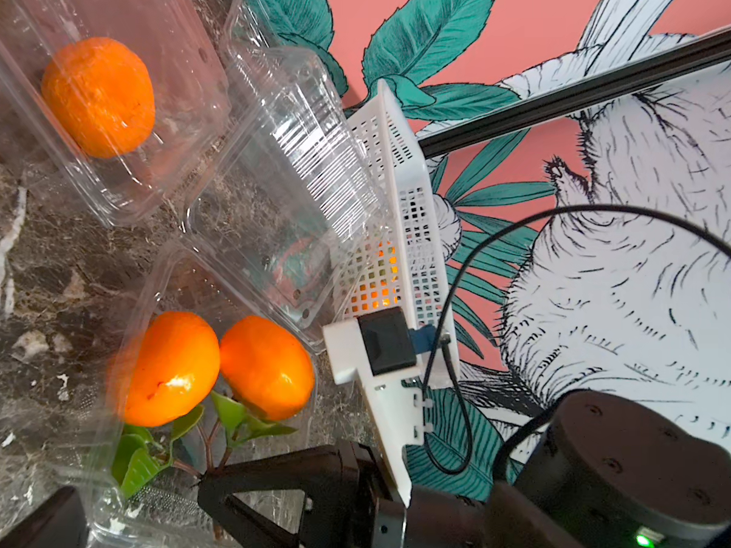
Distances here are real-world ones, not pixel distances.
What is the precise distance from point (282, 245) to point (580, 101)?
61.6 cm

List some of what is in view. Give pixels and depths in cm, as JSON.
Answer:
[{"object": "orange", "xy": [267, 366], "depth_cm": 20.8}]

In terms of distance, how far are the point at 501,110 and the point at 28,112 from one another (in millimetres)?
777

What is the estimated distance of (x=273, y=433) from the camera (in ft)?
0.723

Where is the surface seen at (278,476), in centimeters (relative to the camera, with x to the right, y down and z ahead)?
(-4.4, 9.4, 19.8)

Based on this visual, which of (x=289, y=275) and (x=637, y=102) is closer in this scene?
(x=289, y=275)

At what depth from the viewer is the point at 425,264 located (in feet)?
2.302

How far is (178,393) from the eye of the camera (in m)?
0.177

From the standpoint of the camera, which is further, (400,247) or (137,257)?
(400,247)

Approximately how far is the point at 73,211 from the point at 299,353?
0.145 m

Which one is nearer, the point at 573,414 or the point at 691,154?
the point at 573,414

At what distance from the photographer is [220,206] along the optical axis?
0.330m

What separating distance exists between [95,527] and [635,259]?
2.544 feet

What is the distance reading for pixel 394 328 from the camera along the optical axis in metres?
0.213

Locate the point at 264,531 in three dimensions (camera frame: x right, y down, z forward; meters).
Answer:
(-0.050, 0.117, 0.192)

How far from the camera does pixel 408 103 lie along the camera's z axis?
743mm

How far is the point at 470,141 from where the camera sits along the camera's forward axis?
0.834m

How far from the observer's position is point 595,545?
0.168 metres
